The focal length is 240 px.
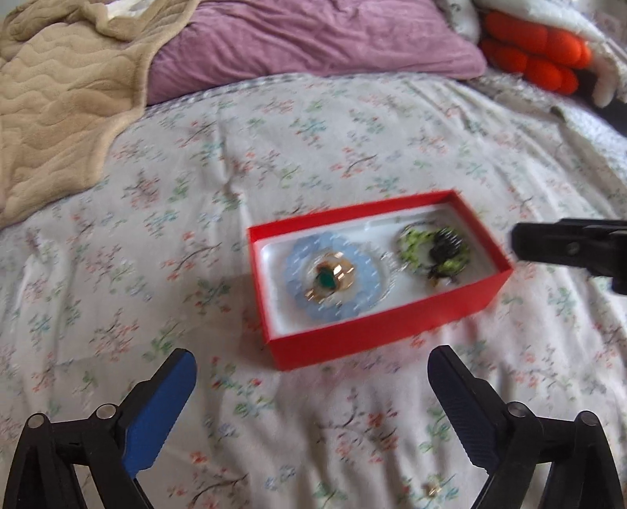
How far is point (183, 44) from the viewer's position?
41.5 cm

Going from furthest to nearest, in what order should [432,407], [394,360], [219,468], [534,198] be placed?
[534,198] > [394,360] > [432,407] > [219,468]

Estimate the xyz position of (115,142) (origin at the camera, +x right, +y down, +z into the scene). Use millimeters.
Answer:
(-326, -199, 358)

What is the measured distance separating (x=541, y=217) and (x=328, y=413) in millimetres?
326

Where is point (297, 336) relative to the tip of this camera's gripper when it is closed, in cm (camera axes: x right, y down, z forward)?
(-0.9, 0.6, 2.6)

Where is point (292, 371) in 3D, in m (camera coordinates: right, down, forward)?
(-0.016, 0.078, 0.196)

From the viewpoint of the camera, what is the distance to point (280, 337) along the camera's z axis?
6.09 inches

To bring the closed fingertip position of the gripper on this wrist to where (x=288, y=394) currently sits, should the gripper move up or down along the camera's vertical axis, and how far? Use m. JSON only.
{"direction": "down", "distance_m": 0.057}

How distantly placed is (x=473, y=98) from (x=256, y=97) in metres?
0.377

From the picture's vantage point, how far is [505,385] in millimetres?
170

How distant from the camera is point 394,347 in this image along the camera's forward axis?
7.94 inches

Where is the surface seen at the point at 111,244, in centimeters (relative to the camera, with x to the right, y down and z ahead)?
(-23.2, -2.2, 27.1)

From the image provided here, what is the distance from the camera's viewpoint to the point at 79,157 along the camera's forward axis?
31.4 cm

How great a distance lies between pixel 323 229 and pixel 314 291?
56 millimetres

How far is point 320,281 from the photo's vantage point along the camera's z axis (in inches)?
7.51

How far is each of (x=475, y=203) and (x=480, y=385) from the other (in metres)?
0.274

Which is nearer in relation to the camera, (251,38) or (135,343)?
(135,343)

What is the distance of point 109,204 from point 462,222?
1.353 ft

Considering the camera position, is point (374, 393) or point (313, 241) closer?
point (374, 393)

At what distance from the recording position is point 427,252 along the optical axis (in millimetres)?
212

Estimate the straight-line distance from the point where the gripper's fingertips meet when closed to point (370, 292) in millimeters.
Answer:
73

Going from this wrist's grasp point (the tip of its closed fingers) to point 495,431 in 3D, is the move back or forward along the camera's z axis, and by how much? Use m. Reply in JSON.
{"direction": "back", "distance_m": 0.076}

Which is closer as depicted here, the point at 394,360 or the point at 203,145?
the point at 394,360

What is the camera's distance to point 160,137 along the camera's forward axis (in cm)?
34.6

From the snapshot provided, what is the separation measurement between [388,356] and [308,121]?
11.79 inches

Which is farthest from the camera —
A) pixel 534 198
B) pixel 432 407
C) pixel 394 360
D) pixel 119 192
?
pixel 119 192

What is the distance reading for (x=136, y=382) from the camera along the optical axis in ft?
0.596
